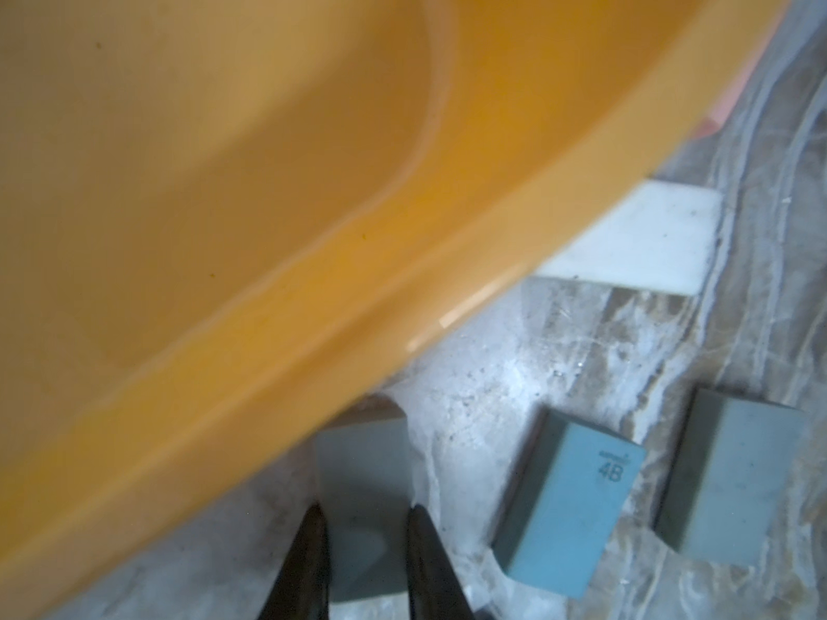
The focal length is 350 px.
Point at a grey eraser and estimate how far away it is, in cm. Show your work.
Location: (359, 454)
Edge pixels: (320, 503), (411, 494)
Size in the image = sqrt((411 - 320)^2 + (503 - 494)^2) = 91 px
Physical size: about 2.2 cm
Distance from the camera = focal length * physical size / size in the image = 350 * 2.2 / 91 = 8.5 cm
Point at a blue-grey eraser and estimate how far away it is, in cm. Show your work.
Location: (581, 470)
Edge pixels: (530, 585), (598, 429)
Size in the image = sqrt((598 - 530)^2 + (585 - 429)^2) = 170 px
Physical size: about 4.5 cm
Distance from the camera = focal length * physical size / size in the image = 350 * 4.5 / 170 = 9.3 cm
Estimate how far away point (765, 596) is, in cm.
11.4
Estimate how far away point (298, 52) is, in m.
0.080
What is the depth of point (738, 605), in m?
0.114
